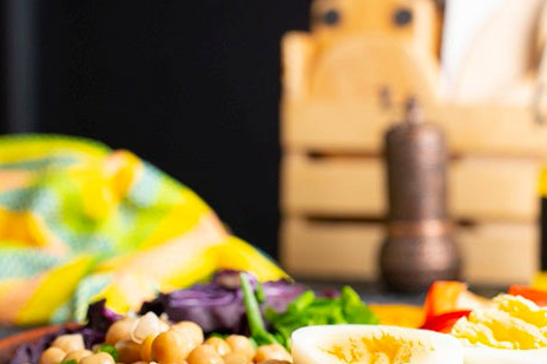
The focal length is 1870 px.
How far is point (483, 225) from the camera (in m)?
1.201
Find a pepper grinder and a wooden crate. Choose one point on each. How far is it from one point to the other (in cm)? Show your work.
Pepper grinder: at (417, 206), depth ≈ 113.2 cm
Wooden crate: at (509, 178), depth ≈ 117.9 cm
Gap across the image ≈ 6.2 cm
Depth gap = 117.9 - 113.2 = 4.7 cm
Distance = sqrt(gap across the image^2 + depth gap^2) = sqrt(6.2^2 + 4.7^2) = 7.8 cm
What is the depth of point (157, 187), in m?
1.110
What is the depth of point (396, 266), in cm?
113.0
